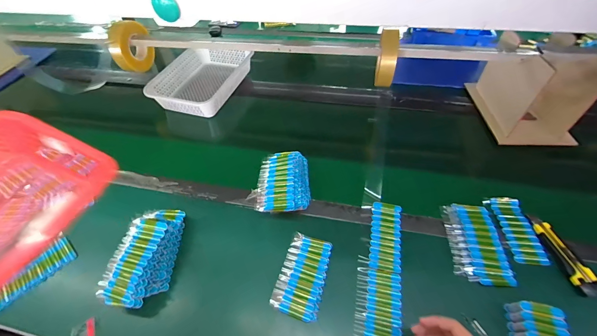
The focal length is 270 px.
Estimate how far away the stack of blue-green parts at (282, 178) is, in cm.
65.6
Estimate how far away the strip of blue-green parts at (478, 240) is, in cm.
56.3
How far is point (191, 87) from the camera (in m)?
0.94
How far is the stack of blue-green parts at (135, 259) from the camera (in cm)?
55.9
